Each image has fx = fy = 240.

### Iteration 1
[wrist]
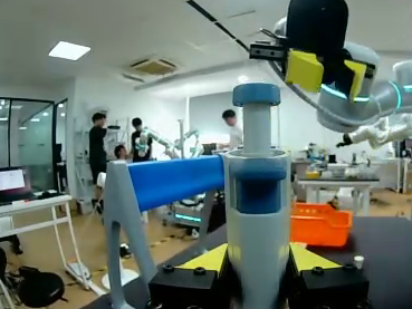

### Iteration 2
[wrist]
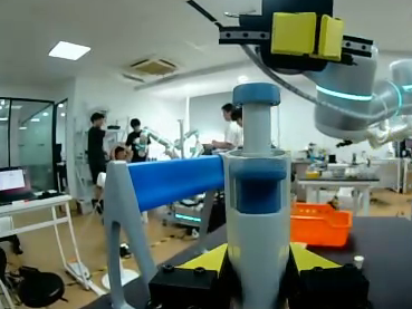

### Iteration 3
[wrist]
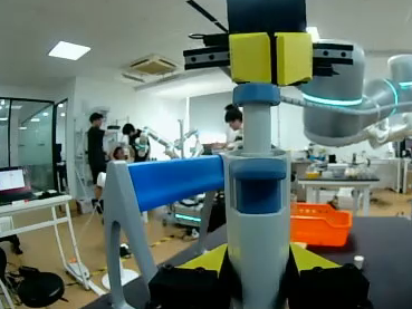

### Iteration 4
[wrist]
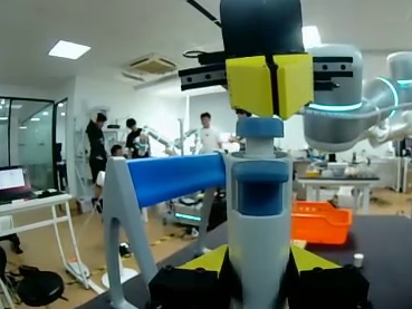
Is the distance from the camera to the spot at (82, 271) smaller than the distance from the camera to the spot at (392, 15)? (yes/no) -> yes
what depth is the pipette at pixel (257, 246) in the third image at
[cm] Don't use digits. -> nine centimetres
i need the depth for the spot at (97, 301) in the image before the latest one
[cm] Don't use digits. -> thirty-seven centimetres
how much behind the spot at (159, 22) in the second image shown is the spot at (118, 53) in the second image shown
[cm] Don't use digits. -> eighty-one centimetres
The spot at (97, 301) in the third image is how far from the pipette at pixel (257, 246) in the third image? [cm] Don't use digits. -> forty-five centimetres
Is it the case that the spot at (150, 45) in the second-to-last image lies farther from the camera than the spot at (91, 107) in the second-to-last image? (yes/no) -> no
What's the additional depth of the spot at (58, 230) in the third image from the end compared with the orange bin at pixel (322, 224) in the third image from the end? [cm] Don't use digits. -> two hundred twenty-seven centimetres
